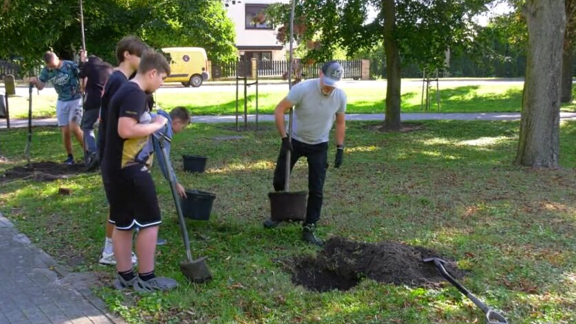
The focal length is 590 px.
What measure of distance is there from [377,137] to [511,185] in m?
5.91

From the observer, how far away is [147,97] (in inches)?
175

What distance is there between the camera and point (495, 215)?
22.6 feet

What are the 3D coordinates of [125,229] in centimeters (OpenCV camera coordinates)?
(-120, 50, 438)

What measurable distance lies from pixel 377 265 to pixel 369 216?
5.88ft

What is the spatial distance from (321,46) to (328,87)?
34.0 feet

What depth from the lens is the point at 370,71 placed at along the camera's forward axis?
42.3 metres

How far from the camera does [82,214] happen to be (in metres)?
6.77

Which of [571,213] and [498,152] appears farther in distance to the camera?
[498,152]

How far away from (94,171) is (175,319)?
219 inches

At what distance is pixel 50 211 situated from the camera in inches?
271

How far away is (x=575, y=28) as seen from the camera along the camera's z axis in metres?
18.1

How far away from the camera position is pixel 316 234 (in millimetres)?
6037

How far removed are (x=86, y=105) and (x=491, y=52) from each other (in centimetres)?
1141

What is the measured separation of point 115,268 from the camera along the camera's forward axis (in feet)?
16.8

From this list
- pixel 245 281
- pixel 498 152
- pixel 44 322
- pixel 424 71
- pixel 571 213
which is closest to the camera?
pixel 44 322

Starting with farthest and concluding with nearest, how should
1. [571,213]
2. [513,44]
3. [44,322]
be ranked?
1. [513,44]
2. [571,213]
3. [44,322]

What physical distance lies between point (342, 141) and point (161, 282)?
2592 millimetres

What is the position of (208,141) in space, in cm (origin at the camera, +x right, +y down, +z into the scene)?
(-176, -46, 1310)

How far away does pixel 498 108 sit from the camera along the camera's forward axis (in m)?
22.4

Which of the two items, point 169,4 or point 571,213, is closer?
point 571,213

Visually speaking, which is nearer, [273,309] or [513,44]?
[273,309]

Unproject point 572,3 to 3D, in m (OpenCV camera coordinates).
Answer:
(7.85, -4.36, 16.42)
